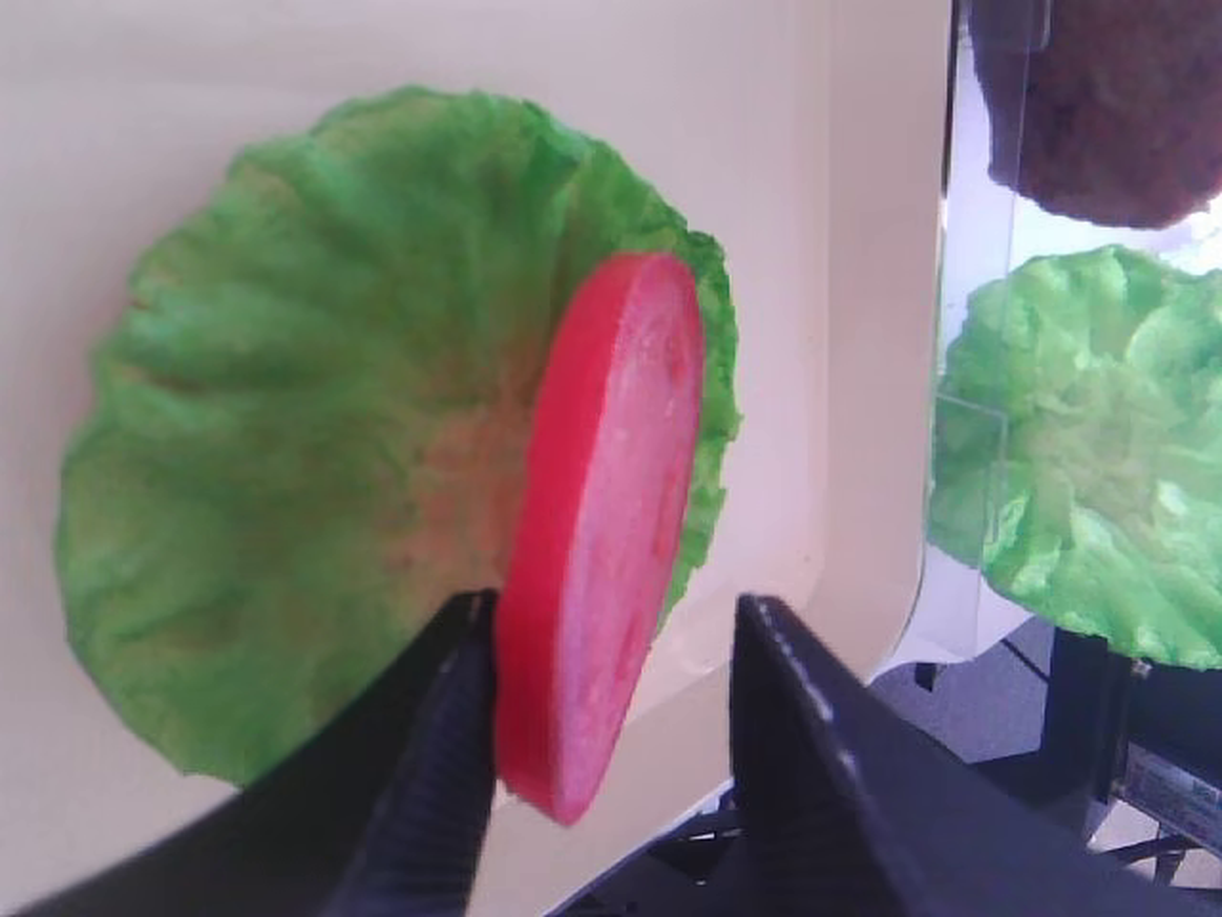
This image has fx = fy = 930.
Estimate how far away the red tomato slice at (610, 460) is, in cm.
10.9
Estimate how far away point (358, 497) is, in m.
0.145
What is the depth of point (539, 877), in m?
0.210
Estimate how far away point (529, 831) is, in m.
0.217
